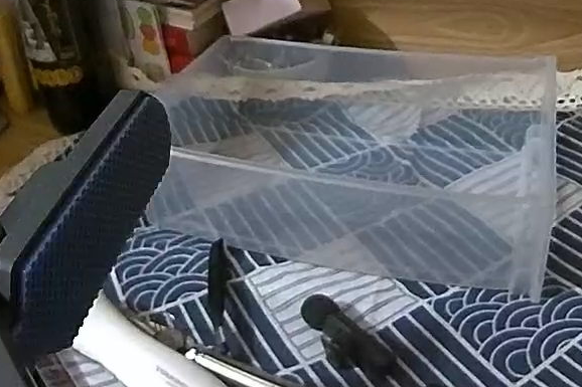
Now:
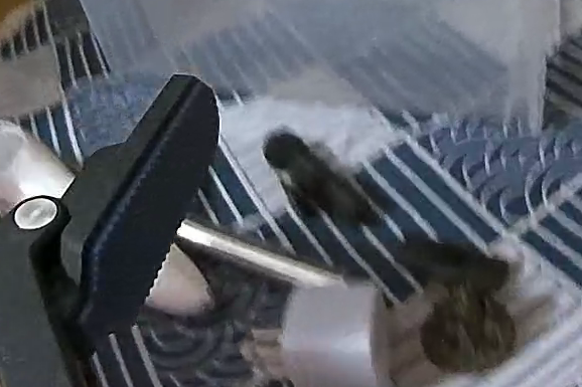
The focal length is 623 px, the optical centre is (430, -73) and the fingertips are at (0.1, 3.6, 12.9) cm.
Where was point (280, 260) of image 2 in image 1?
out of view
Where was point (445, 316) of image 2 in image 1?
out of view
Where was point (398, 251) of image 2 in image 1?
out of view
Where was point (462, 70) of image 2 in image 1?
[471, 245]
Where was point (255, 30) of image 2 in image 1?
[283, 197]
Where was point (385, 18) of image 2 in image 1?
[401, 193]
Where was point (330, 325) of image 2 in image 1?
out of view
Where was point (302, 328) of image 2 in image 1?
out of view
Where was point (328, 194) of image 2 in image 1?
[359, 349]
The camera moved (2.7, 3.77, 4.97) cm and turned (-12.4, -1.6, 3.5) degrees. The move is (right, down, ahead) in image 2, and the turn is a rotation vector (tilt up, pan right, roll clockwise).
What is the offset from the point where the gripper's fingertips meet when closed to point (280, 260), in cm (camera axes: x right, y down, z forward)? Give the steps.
In image 1: out of view, so can't triangulate
Estimated depth ≈ 21.0 cm
Right of the camera ≈ -5.8 cm
Down from the camera ≈ 12.8 cm
From the fingertips = (right, down, depth) − fingertips = (-5.8, 12.8, 21.0) − (0.1, 3.6, 12.9) = (-5.9, 9.2, 8.1) cm
Between the fingers? no
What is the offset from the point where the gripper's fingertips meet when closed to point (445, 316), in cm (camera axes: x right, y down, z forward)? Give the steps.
In image 1: out of view, so can't triangulate
Estimated depth ≈ 18.8 cm
Right of the camera ≈ 0.5 cm
Down from the camera ≈ 13.7 cm
From the fingertips = (right, down, depth) − fingertips = (0.5, 13.7, 18.8) − (0.1, 3.6, 12.9) = (0.4, 10.1, 5.9) cm
Between the fingers? no
